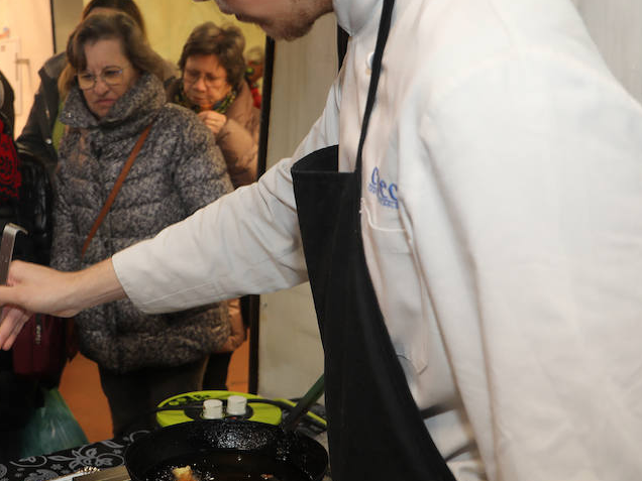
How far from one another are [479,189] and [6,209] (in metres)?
2.00

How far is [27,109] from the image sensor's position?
176 inches

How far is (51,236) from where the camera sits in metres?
2.61

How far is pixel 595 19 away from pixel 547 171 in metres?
0.95

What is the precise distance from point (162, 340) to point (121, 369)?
0.53 feet

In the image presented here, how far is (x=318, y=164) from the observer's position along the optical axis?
42.7 inches

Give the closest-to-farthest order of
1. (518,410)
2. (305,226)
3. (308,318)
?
(518,410) < (305,226) < (308,318)

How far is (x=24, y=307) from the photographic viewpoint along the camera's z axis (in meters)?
1.39

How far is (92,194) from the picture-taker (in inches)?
102

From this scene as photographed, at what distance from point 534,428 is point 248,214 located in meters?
0.77

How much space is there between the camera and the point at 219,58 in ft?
12.7

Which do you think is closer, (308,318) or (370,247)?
(370,247)

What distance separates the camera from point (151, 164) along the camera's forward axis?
8.43 feet

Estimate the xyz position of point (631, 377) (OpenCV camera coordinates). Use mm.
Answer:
(227, 102, 701)

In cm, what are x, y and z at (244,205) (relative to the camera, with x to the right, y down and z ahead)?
(-12, -6, 139)

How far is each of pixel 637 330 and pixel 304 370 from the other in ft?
5.31

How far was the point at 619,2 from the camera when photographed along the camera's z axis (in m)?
1.51

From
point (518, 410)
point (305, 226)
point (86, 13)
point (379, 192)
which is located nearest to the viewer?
point (518, 410)

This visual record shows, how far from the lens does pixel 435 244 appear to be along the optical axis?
75 centimetres

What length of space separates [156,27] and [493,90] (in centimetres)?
468

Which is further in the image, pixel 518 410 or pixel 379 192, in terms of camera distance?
pixel 379 192

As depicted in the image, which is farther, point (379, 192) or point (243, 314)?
point (243, 314)

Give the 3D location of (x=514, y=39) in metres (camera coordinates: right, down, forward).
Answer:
(0.15, -0.16, 0.73)
